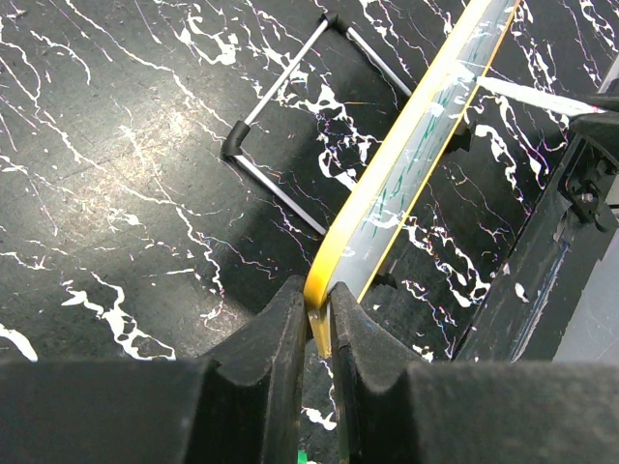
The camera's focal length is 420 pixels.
The distance from the camera to the spot at pixel x=433, y=325 is 37.1cm.
The distance from the camera to the spot at pixel x=517, y=52 is 43.9cm.
The distance from the camera to the spot at pixel x=493, y=408 is 3.1cm.
The distance from the camera to the spot at pixel x=572, y=268 is 46.2cm.
The distance from the camera to the spot at pixel x=109, y=32 is 26.8cm.
